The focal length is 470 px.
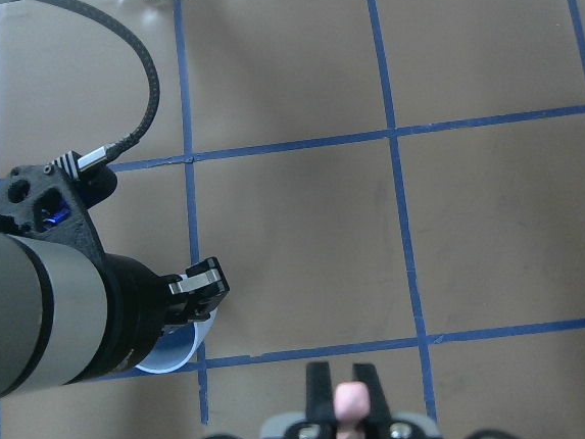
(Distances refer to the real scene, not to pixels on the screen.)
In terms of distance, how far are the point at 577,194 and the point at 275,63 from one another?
14.96 inches

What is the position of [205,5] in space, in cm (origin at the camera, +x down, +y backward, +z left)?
(-26.7, -59.7, 10.8)

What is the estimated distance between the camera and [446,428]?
0.50 metres

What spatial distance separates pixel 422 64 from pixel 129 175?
373 millimetres

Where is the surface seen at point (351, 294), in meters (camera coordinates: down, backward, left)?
(0.084, -0.528, -0.066)

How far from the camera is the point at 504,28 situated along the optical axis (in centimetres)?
55.9

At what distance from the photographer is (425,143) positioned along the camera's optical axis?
54.7 cm

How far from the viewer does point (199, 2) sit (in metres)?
0.60

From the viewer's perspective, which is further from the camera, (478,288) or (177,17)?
(177,17)

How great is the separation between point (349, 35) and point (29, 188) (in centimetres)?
42.0

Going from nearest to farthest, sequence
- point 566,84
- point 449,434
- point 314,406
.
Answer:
point 314,406, point 449,434, point 566,84

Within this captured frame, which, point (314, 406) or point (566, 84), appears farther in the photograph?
point (566, 84)

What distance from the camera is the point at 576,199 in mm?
522

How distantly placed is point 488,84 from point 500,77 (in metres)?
0.02

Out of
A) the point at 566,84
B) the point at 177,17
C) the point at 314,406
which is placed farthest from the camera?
the point at 177,17

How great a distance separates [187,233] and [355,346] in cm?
23.1

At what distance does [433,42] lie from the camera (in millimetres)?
564

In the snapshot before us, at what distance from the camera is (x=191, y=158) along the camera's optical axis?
0.57 m

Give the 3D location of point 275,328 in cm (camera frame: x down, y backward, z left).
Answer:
(12.1, -53.0, 1.9)

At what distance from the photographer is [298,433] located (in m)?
0.11

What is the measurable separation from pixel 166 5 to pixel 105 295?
1.540ft

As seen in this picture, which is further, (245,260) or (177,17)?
(177,17)

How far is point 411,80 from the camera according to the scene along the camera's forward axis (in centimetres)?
56.0
